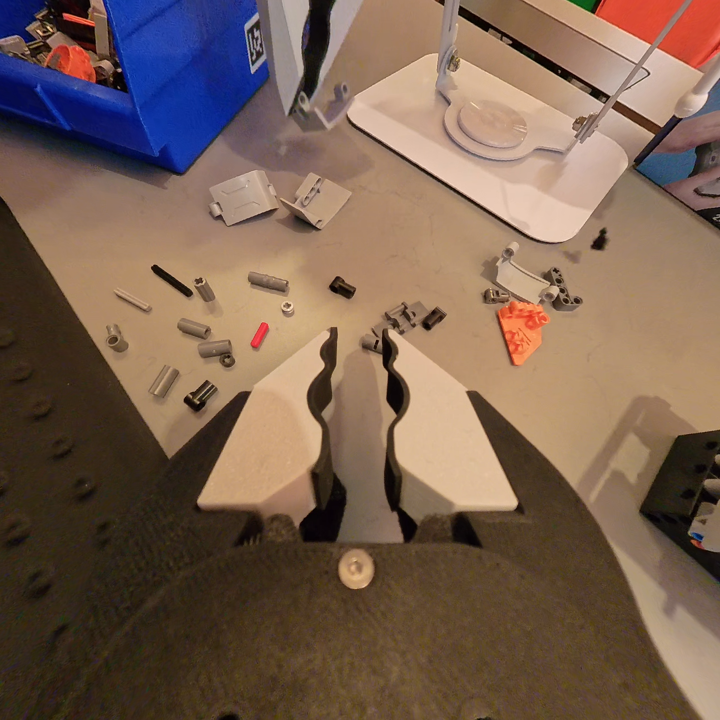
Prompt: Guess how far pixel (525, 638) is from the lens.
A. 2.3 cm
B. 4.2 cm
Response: B

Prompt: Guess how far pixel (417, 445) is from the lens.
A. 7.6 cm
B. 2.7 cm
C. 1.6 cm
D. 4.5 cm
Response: A

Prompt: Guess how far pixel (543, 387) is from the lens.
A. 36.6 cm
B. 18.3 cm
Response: B

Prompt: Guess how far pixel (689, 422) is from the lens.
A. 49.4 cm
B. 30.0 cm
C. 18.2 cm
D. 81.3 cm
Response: C

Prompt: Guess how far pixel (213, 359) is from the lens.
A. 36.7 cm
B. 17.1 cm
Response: B

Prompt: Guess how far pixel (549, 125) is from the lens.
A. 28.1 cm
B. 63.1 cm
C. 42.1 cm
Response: A

